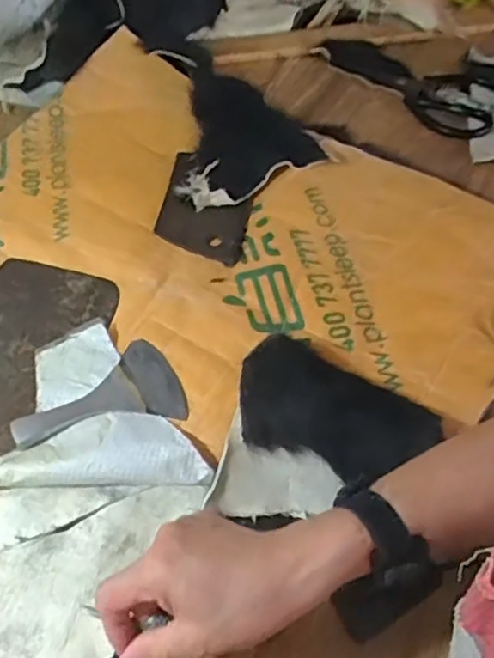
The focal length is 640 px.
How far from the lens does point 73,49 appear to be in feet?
2.825

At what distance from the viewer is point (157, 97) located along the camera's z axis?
777 mm

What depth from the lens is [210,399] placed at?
538mm

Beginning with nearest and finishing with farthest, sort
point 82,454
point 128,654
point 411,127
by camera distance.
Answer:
point 128,654 → point 82,454 → point 411,127

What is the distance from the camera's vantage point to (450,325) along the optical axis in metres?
0.598

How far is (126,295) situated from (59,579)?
27.0 centimetres

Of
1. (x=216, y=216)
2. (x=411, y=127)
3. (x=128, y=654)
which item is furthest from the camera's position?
(x=411, y=127)

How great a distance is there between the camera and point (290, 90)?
2.910ft

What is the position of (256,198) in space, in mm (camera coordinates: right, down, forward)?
(10, -141, 708)

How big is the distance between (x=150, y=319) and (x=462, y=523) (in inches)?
12.68

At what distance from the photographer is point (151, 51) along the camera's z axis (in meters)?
0.807

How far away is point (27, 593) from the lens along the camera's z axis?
17.19 inches

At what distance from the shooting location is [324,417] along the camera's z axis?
1.686 feet

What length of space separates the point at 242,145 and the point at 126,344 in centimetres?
30.7

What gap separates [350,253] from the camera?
65.2 centimetres

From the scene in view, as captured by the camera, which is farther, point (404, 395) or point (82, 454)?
point (404, 395)

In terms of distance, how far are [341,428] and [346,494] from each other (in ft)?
0.365

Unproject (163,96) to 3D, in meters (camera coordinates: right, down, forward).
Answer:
(-0.100, -0.276, 0.778)

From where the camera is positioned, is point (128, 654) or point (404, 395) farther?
point (404, 395)

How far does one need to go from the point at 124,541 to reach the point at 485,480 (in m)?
0.253

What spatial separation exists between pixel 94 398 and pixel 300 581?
0.250 m

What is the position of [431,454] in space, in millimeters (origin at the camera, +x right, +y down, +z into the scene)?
(118, 81, 412)

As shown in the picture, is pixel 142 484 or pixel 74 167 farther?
pixel 74 167
